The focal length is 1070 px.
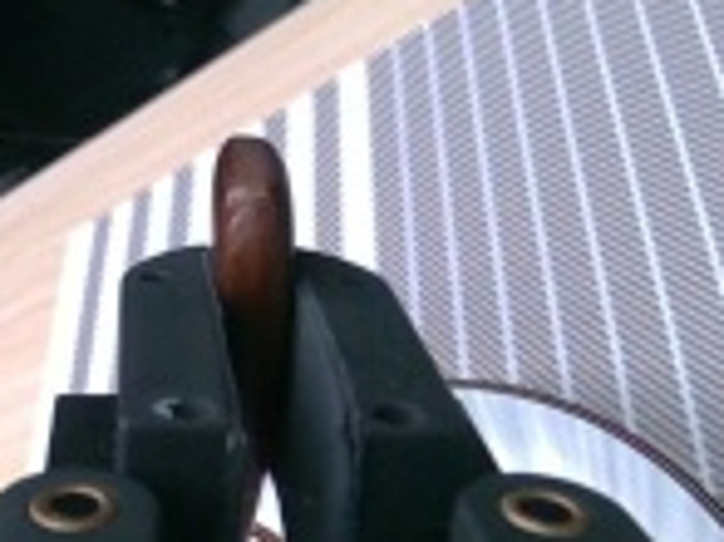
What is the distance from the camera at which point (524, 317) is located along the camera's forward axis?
0.922 ft

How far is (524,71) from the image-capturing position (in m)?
0.33

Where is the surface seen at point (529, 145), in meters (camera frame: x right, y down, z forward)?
(0.044, -0.035, 0.310)

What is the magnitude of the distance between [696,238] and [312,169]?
136 mm

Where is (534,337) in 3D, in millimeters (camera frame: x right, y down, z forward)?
(40, 16, 276)

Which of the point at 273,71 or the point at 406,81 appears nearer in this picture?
the point at 406,81

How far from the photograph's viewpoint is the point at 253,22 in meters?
1.76

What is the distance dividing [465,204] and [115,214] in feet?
0.56

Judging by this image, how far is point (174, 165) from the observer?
0.42 meters

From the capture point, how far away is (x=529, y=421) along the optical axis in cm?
22.8

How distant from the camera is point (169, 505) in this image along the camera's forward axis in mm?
75

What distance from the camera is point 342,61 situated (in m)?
0.39

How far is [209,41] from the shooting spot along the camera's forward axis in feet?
5.86

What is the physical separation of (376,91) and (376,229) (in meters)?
0.06

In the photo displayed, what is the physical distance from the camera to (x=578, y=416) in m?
0.22

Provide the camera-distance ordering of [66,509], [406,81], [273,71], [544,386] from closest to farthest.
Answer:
[66,509]
[544,386]
[406,81]
[273,71]

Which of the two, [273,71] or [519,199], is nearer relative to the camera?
[519,199]

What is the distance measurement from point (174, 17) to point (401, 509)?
5.713 ft

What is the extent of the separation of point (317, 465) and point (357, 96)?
29.4 centimetres

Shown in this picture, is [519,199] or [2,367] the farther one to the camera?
[2,367]

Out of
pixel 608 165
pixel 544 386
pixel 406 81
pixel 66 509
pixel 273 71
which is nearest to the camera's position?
pixel 66 509

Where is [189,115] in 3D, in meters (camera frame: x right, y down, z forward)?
(-0.070, -0.063, 0.431)

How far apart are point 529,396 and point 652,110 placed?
10.0 cm
